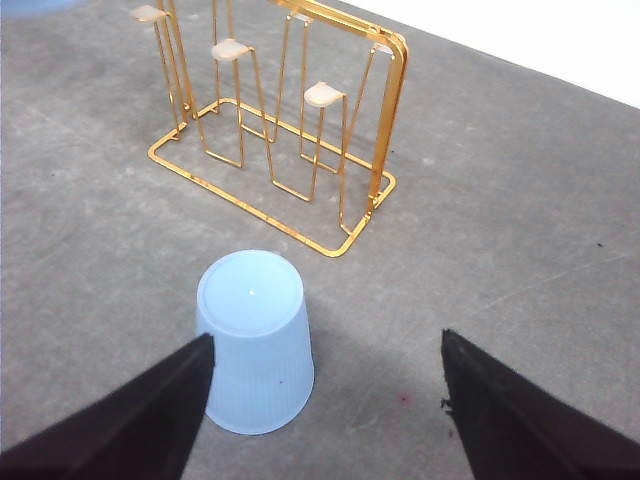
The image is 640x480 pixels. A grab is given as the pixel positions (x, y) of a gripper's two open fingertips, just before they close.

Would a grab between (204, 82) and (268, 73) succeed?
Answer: Yes

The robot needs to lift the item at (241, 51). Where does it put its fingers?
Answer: [[226, 66], [264, 86]]

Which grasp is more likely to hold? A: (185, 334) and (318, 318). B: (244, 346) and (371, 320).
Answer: A

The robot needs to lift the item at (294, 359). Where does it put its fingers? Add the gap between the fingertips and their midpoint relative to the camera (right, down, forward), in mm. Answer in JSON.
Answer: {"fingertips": [[181, 336], [322, 324]], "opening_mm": 80, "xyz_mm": [-43, 53, 261]}

